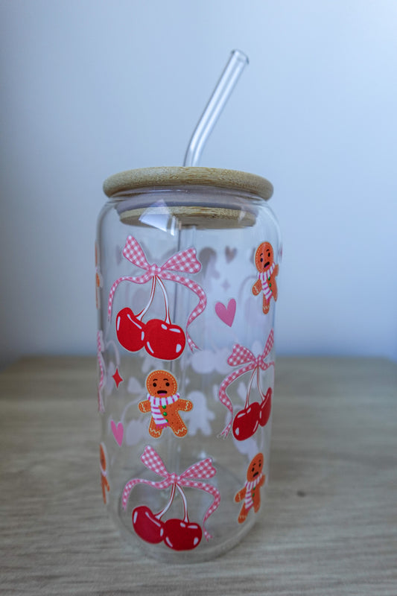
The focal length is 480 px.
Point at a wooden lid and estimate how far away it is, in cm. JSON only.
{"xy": [187, 178], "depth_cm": 16.8}
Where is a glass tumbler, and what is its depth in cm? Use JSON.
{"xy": [185, 354], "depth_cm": 21.0}
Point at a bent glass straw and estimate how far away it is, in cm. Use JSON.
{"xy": [214, 106], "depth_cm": 21.9}
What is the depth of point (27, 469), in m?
0.240
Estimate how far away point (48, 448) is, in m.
0.259
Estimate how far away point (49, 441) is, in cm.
26.5
